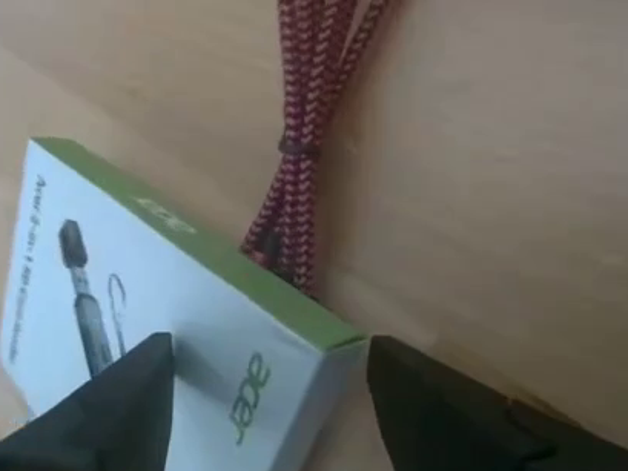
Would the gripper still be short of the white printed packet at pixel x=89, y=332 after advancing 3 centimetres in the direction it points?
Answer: No
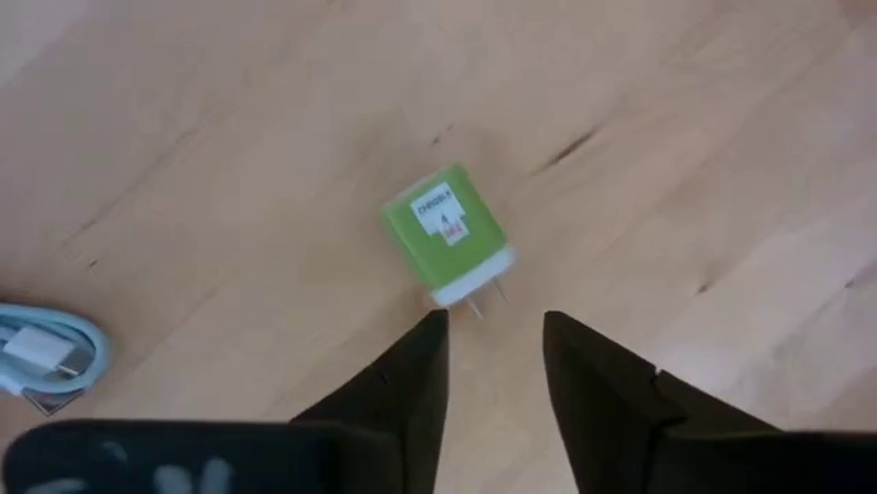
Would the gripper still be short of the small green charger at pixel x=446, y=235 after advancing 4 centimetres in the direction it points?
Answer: No
